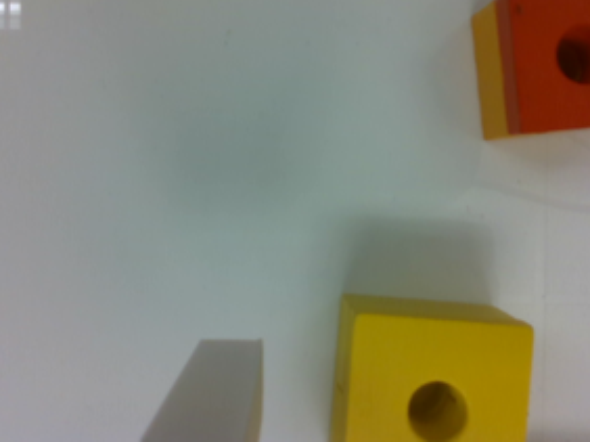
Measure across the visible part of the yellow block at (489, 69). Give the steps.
Actual size ≈ 3.8 cm
Endpoints: (483, 10), (496, 137)
Size in pixels = √((496 − 483)² + (137 − 10)²) = 128 px
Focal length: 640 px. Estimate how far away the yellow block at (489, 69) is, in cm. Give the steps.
Depth = focal length × actual size / size in pixels = 640 × 3.8 / 128 = 19.0 cm
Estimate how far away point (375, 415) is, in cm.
17.4
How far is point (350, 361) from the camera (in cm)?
17.5
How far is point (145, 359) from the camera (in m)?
0.20
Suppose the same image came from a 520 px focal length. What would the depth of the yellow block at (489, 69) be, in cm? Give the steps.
Depth = focal length × actual size / size in pixels = 520 × 3.8 / 128 = 15.4 cm
